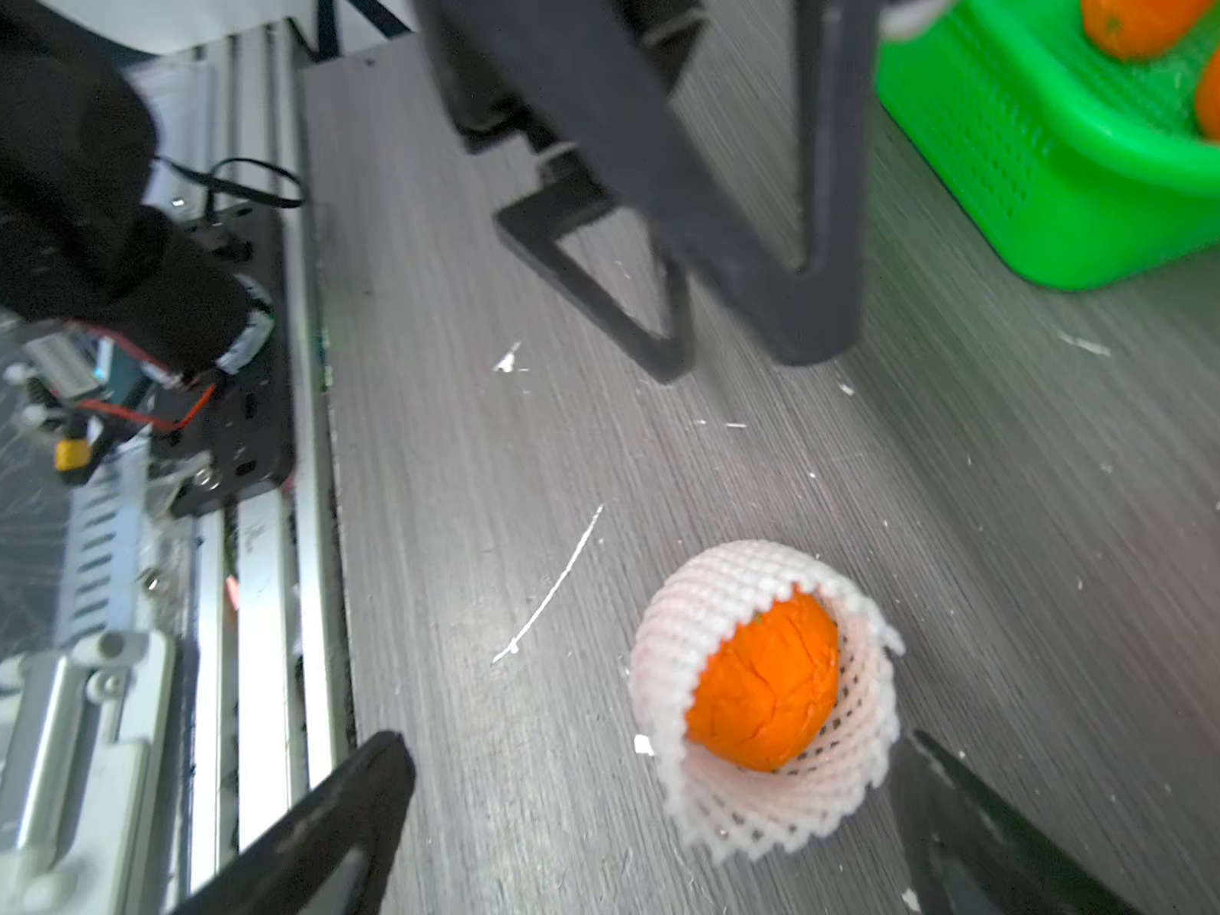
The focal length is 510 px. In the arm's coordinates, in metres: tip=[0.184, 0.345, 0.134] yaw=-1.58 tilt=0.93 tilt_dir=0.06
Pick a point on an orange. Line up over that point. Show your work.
Orange: pixel (758, 713)
Going straight down, the gripper lands at: (680, 747)
Offset right in the picture ≈ 0.023 m
Offset up in the picture ≈ 0.009 m
Picture right, in the arm's axes = (cos(yaw), sin(yaw)) = (cos(-1.58), sin(-1.58)) = (-0.009, -1.000)
Picture up, in the arm's axes = (-sin(yaw), cos(yaw)) = (1.000, -0.009)
Move = offset right · picture right + offset up · picture up = 0.023 · (-0.009, -1.000) + 0.009 · (1.000, -0.009) = (0.009, -0.023) m
New position = tip + move = (0.184, 0.345) + (0.009, -0.023) = (0.193, 0.322) m
Distance to move = √(0.009² + (-0.023)²) = 0.025 m
Already lined up (within 0.02 m)? 0.025 ≥ 0.02, so no
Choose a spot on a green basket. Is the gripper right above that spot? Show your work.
Green basket: pixel (1063, 144)
Going straight down, the gripper lands at: (680, 747)
Offset right in the picture ≈ 0.151 m
Offset up in the picture ≈ 0.193 m
Picture right, in the arm's axes = (cos(yaw), sin(yaw)) = (cos(-1.58), sin(-1.58)) = (-0.009, -1.000)
Picture up, in the arm's axes = (-sin(yaw), cos(yaw)) = (1.000, -0.009)
Move = offset right · picture right + offset up · picture up = 0.151 · (-0.009, -1.000) + 0.193 · (1.000, -0.009) = (0.192, -0.153) m
New position = tip + move = (0.184, 0.345) + (0.192, -0.153) = (0.376, 0.192) m
Distance to move = √(0.192² + (-0.153)²) = 0.246 m
Lined up (within 0.02 m)? 0.246 ≥ 0.02, so no
